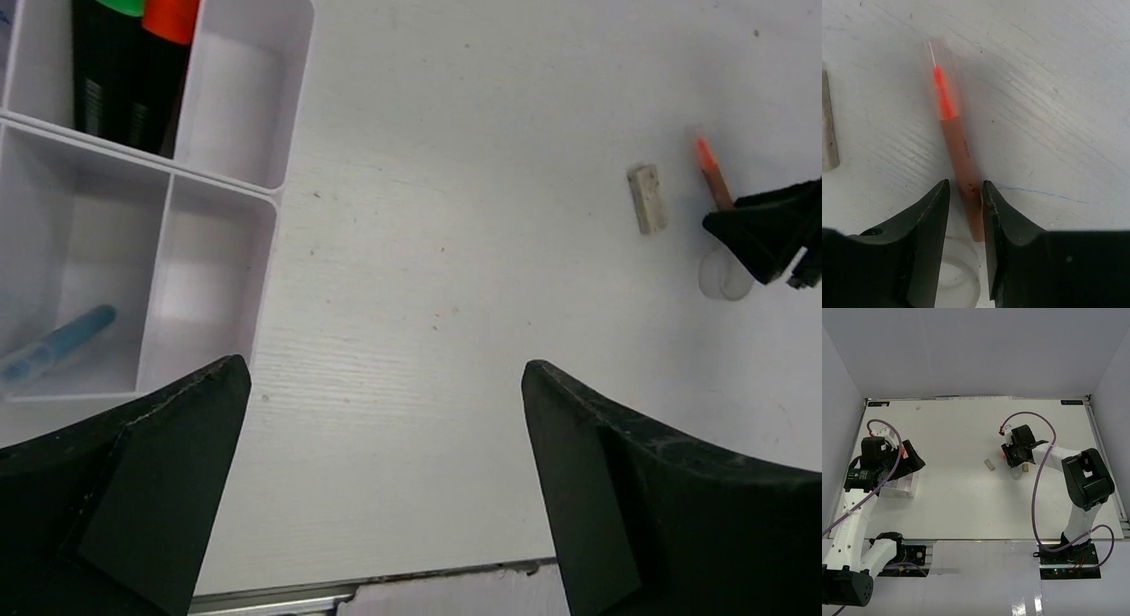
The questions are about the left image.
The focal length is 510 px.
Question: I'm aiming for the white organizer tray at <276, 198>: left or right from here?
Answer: left

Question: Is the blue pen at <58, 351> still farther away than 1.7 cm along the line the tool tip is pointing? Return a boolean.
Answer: true

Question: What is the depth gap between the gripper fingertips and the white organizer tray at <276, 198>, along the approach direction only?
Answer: approximately 111 mm

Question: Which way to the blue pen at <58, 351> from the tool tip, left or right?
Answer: left

